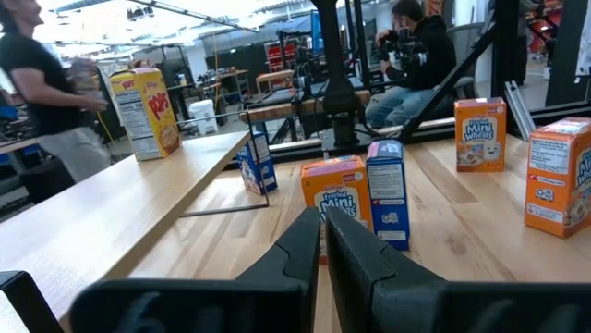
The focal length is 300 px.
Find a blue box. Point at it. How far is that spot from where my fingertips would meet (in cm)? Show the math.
Where the fingertips would meet: pixel (325, 221), depth ≈ 11.0 cm
Blue box: pixel (384, 163), depth ≈ 33.6 cm
Forward = object depth - fingertip depth = 33.6 - 11.0 = 22.6 cm
Right of the fingertips ≈ 8.8 cm
Down from the fingertips ≈ -2.6 cm
Total distance = √(forward² + right² + down²) = √(22.6² + 8.8² + (-2.6)²) = 24.4 cm
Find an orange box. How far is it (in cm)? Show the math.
Location: (559, 162)
Edge pixels: (557, 121), (557, 235)
Size in the image = 235 - 121 = 114 px
True size ≈ 13.1 cm
Depth = focal length · true size / size in the image = 300 · 13.1 / 114 = 34.5 cm
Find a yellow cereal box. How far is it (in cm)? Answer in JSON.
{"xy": [142, 100], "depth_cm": 40.3}
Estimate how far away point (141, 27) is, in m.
4.110
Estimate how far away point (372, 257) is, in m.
0.068
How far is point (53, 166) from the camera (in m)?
2.782
